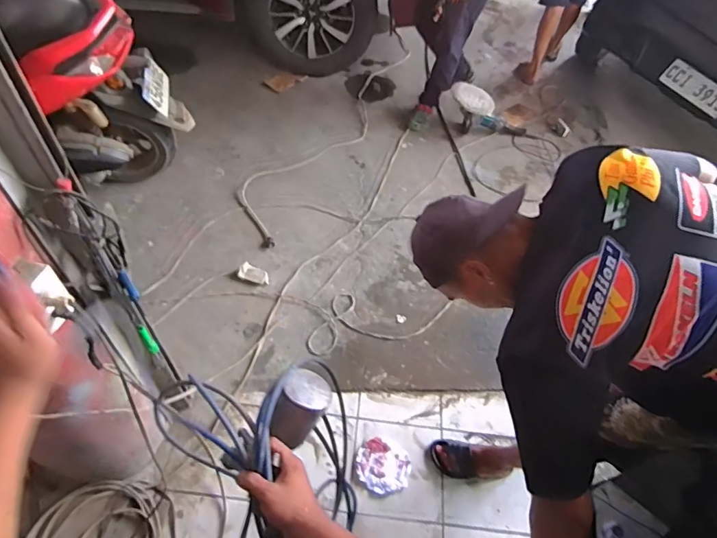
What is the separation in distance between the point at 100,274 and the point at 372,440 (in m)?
1.113

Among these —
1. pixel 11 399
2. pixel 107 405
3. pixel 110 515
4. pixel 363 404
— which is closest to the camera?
pixel 11 399

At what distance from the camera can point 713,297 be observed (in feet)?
2.191

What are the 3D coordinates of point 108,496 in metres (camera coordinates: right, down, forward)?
(-0.793, 0.720, 1.440)

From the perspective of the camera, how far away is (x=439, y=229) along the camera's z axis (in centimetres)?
81.9

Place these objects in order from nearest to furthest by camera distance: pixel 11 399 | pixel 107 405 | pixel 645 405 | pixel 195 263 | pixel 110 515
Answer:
pixel 11 399 < pixel 645 405 < pixel 107 405 < pixel 110 515 < pixel 195 263

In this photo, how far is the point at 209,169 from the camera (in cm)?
243.3

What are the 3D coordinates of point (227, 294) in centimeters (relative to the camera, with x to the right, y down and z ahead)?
(-56.7, 10.8, 196.8)

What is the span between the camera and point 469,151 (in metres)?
2.742

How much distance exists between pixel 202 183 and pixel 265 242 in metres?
0.546

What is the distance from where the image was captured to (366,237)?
88.02 inches

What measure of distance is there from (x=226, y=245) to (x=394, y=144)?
3.997 ft

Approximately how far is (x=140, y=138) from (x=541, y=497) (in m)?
2.232

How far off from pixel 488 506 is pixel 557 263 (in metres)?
1.153

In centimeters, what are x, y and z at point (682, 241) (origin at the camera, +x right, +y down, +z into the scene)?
(49.0, -4.2, 68.9)

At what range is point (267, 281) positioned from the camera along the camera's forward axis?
2.002 metres

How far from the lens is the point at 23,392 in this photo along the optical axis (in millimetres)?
452

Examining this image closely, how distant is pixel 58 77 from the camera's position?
1542 millimetres

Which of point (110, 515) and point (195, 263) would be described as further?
point (195, 263)

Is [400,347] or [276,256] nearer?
[400,347]

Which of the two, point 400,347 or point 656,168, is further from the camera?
point 400,347

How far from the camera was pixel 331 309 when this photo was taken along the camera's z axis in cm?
196.7

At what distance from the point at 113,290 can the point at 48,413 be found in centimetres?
32.3
